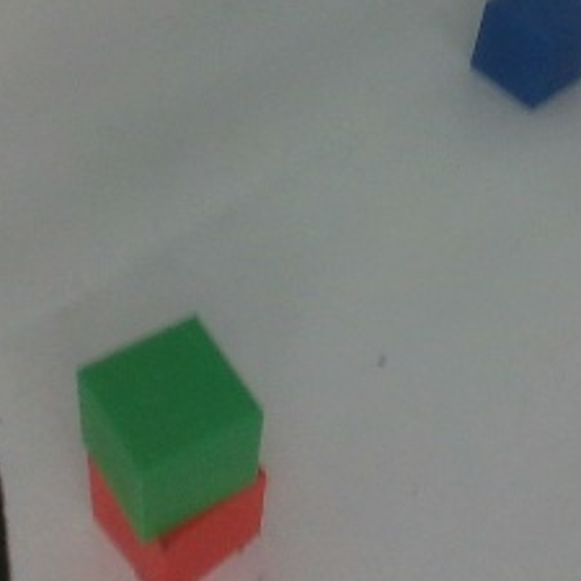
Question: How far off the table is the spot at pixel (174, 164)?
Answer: It's 0.0 inches up.

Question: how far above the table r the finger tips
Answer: The tips are 14.2 inches up.

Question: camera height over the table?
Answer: It's 18.5 inches up.

